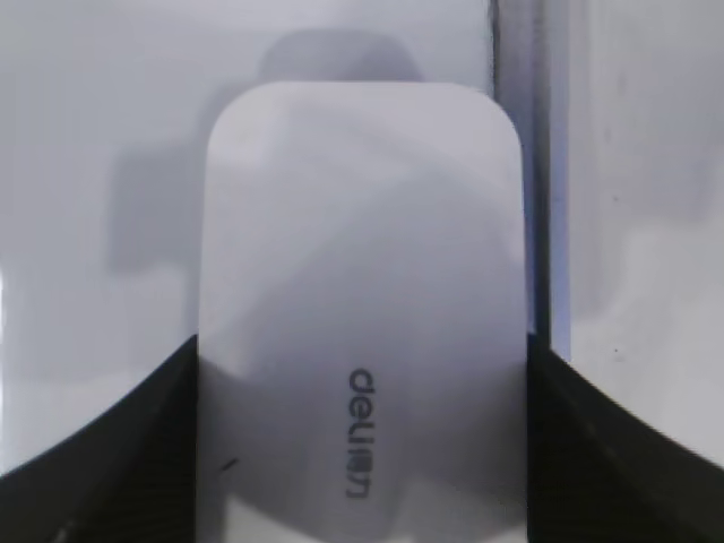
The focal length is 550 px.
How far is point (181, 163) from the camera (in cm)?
14.9
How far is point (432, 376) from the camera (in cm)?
10.2
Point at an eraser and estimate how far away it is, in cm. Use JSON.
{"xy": [363, 260], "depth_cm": 10.3}
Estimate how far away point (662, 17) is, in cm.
15.1
